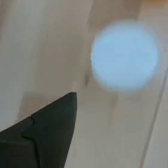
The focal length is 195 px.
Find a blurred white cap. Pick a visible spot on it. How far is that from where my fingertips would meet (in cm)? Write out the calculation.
Where the fingertips would meet: at (125, 99), depth ≈ 10.9 cm
Blurred white cap: at (125, 55), depth ≈ 12.4 cm
Ahead = object depth − fingertip depth = 12.4 − 10.9 = 1.5 cm
Right of the fingertips ≈ 0.1 cm
Down from the fingertips ≈ -2.5 cm
Distance = √(ahead² + right² + down²) = √(1.5² + 0.1² + (-2.5)²) = 2.9 cm
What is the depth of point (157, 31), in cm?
19.3
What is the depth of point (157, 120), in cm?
19.5
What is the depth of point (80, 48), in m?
0.188
